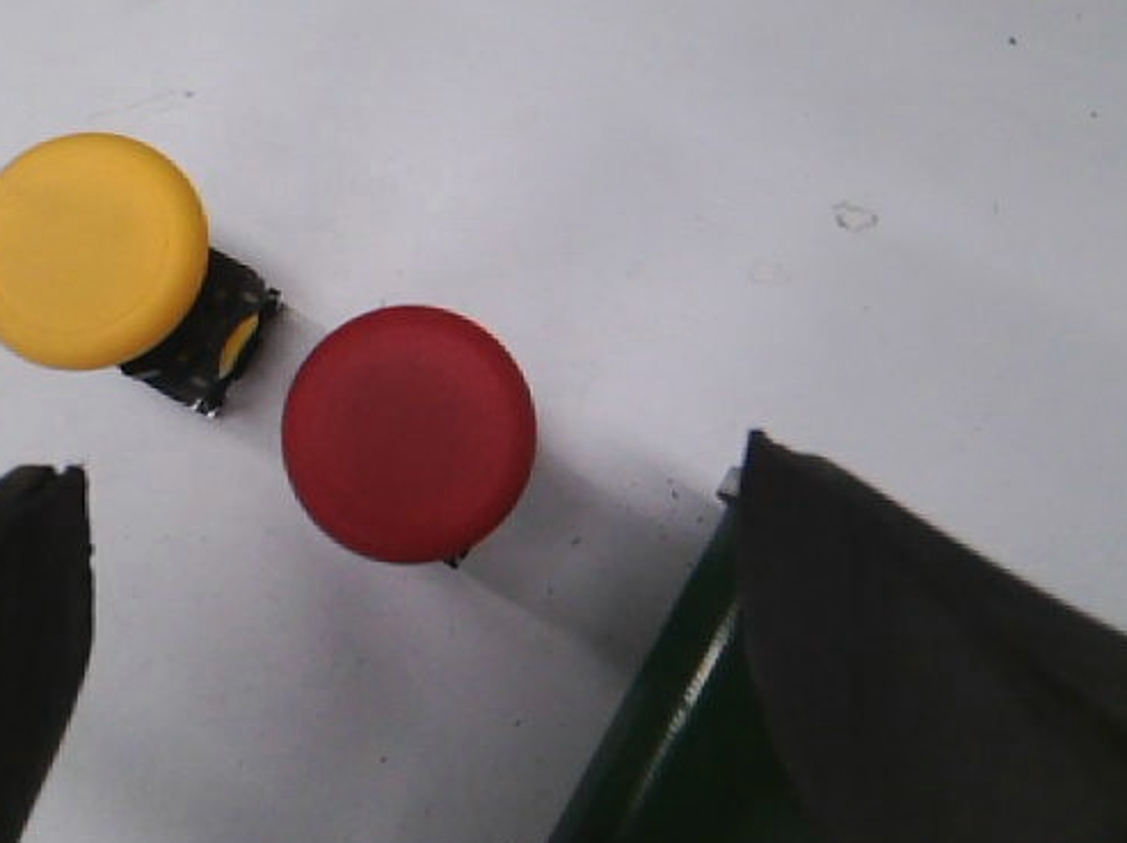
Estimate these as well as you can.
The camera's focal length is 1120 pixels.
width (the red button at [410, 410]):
3.8 cm
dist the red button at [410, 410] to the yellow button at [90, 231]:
5.8 cm
